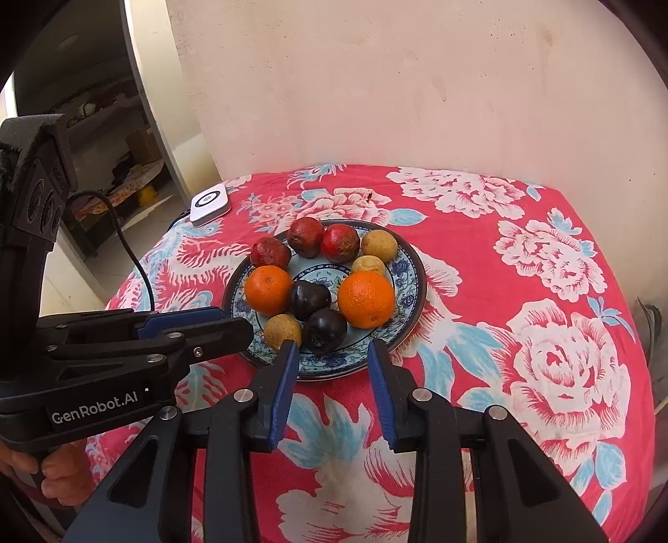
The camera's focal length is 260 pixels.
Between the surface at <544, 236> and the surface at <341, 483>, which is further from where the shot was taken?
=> From the camera's viewpoint, the farther of the surface at <341, 483> and the surface at <544, 236> is the surface at <544, 236>.
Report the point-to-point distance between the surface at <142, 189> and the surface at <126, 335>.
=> Measured in 3D, the distance from the surface at <142, 189> to the surface at <126, 335> is 116.8 in.
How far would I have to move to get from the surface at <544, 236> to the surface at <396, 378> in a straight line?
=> In the real scene, the surface at <544, 236> and the surface at <396, 378> are separated by 9.0 in, point to point.
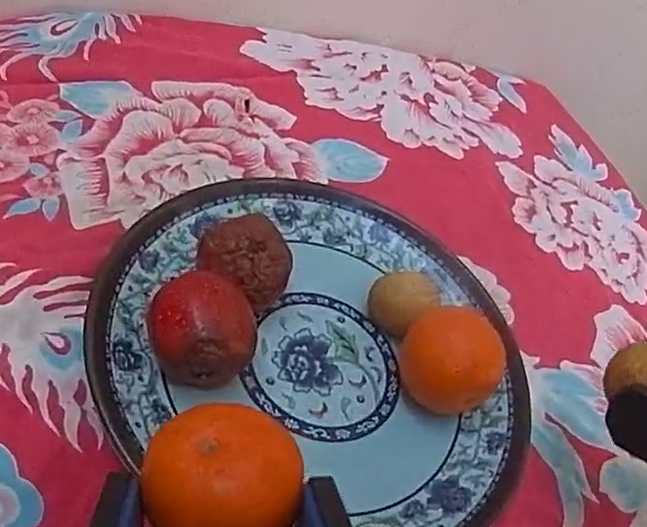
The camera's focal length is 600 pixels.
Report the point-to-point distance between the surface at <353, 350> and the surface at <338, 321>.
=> Measured in 3D, the distance from the surface at <353, 350> to the surface at <338, 321> is 0.5 in.
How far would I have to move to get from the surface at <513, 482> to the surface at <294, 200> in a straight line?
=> In the real scene, the surface at <513, 482> and the surface at <294, 200> are separated by 5.1 in, point to point.
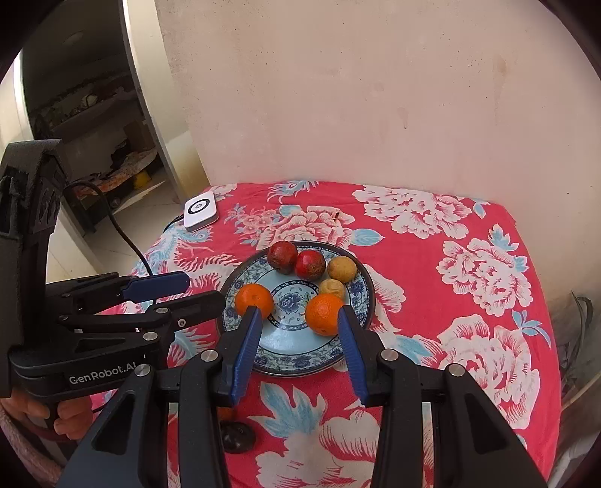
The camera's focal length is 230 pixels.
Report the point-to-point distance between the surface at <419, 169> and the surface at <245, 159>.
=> Measured in 3D, the distance from the surface at <419, 169> to the surface at <245, 159> is 11.4 in.
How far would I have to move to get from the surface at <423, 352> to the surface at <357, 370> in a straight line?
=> In the real scene, the surface at <423, 352> and the surface at <357, 370> are separated by 4.7 in, point to point.
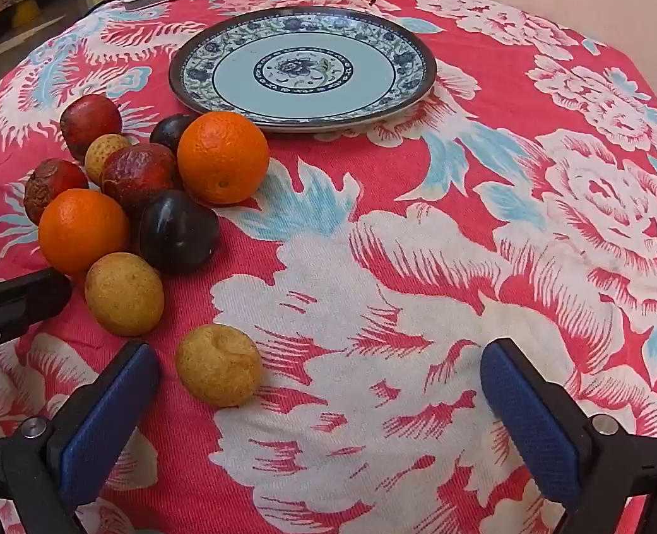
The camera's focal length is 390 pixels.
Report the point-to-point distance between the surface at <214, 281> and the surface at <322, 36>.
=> Measured in 3D, the distance from the surface at <214, 281> to the surface at <322, 36> is 7.3 in.
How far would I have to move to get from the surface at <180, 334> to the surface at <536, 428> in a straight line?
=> In the real scene, the surface at <180, 334> and the surface at <536, 428> are separated by 4.2 in, point to point.
